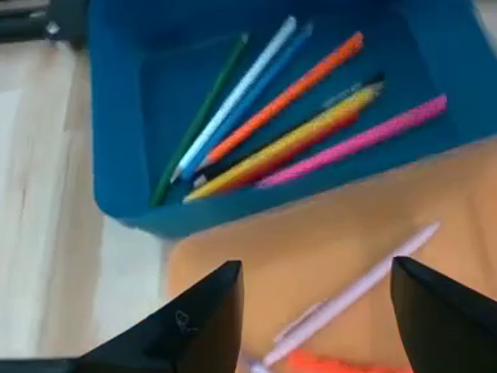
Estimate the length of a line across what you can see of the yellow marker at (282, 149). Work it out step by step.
True size ~ 15.3 cm
Edge pixels: (210, 194), (381, 88)
Size in pixels = sqrt((381 - 210)**2 + (194 - 88)**2) = 201 px
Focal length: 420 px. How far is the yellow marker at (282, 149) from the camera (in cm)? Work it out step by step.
Distance = focal length * true size / size in pixels = 420 * 15.3 / 201 = 32.0 cm
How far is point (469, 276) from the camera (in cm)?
26.9
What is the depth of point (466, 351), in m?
0.07
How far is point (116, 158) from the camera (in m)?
0.28
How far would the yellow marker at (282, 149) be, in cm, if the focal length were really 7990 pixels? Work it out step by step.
Distance = focal length * true size / size in pixels = 7990 * 15.3 / 201 = 608.2 cm
